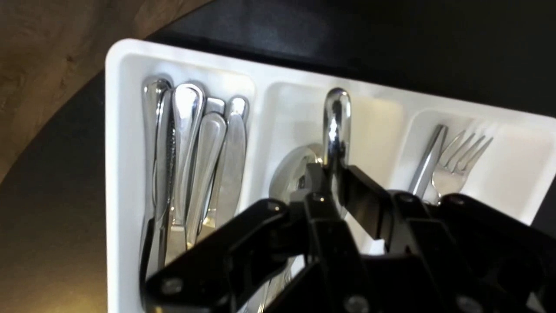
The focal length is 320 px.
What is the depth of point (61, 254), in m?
0.30
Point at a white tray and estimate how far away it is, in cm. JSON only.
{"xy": [396, 114], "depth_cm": 23.5}
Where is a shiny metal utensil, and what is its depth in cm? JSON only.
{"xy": [213, 124], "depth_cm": 24.1}
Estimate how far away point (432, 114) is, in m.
0.23
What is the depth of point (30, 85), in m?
1.05
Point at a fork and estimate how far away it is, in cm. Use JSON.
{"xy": [460, 157], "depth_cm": 24.1}
